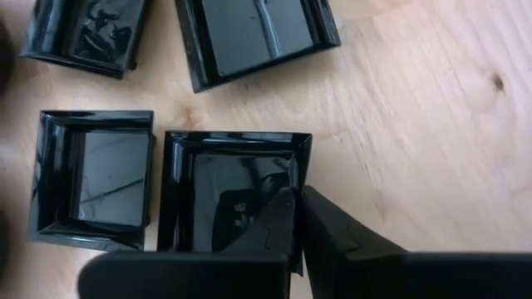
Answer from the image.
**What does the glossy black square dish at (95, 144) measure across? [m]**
I'd put it at 0.056m.

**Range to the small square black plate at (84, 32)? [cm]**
13.5cm, roughly.

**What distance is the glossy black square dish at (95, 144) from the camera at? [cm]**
It's about 13.3cm away.

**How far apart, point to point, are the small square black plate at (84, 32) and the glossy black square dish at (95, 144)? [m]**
Looks like 0.058m.

